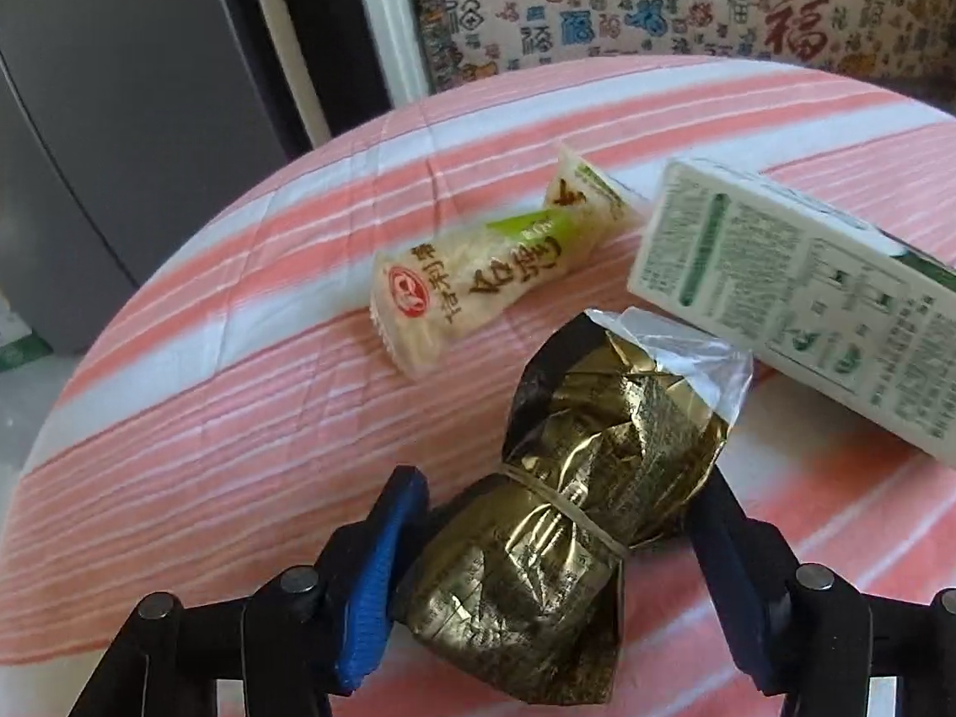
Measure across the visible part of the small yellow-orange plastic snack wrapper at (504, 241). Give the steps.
Actual size ≈ 8.1 cm
Edges: (378, 331), (600, 173)
Size in the image = √((600 - 378)² + (331 - 173)²) = 272 px
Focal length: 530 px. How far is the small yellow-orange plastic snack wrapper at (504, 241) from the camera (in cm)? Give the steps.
Depth = focal length × actual size / size in the image = 530 × 8.1 / 272 = 15.8 cm
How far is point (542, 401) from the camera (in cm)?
9.6
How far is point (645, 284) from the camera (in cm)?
12.5
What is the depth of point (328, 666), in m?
0.062
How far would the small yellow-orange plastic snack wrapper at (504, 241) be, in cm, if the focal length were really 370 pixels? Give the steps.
Depth = focal length × actual size / size in the image = 370 × 8.1 / 272 = 11.0 cm
